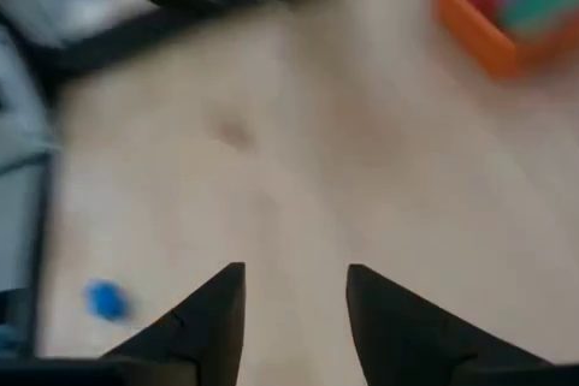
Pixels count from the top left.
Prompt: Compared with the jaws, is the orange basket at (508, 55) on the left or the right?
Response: right

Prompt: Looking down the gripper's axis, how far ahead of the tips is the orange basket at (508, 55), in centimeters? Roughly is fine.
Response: 23 cm

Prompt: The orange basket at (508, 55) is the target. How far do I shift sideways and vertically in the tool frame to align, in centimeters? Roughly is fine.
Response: right 18 cm / up 7 cm

